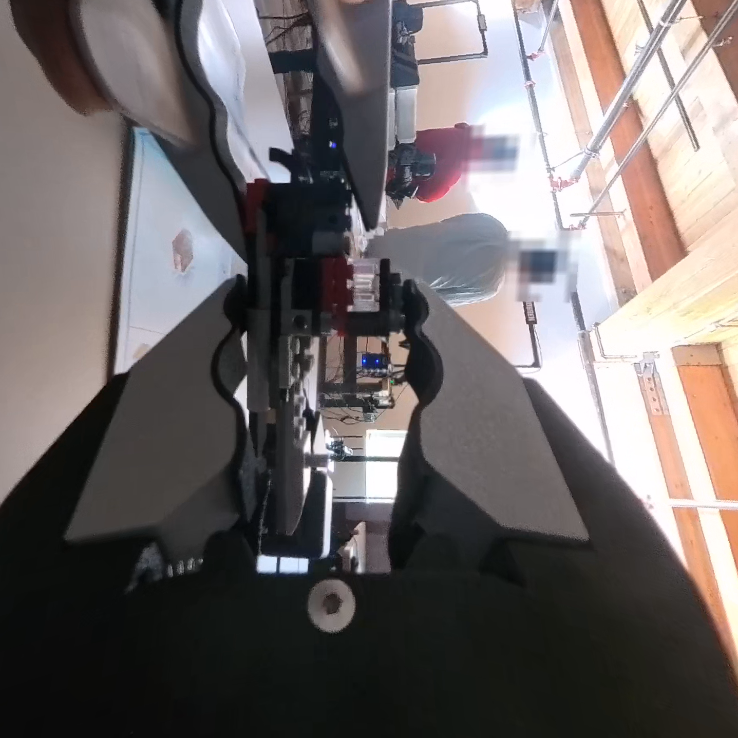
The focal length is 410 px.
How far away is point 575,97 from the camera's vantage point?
183.13 inches

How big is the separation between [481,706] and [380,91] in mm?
129

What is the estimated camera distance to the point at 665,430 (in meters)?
3.790

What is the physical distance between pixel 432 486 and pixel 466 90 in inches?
230.55

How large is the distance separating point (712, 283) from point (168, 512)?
321.3 cm

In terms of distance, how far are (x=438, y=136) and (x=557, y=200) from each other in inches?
146.42

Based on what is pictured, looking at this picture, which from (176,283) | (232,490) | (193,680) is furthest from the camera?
(176,283)

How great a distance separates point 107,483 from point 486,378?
7.7cm

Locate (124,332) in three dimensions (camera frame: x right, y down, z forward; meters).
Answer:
(-0.115, -0.018, 0.182)

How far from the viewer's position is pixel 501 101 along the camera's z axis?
469.5 cm

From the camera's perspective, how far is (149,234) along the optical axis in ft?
0.656

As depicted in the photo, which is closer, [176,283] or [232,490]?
[232,490]

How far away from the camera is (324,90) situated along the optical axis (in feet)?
0.372

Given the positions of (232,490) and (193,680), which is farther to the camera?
(232,490)

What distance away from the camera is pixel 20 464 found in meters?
0.135

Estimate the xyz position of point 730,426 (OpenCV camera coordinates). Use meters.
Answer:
(2.611, 0.371, 3.370)

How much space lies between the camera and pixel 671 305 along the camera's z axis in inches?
113.87

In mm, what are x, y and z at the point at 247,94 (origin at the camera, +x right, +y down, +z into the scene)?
(-114, -256, 347)

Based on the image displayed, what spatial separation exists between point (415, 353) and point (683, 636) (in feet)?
0.218

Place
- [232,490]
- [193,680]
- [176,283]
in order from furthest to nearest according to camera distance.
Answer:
[176,283]
[232,490]
[193,680]

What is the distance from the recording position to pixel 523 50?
475.2 centimetres

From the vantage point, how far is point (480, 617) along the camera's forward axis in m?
0.055

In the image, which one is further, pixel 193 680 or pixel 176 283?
pixel 176 283
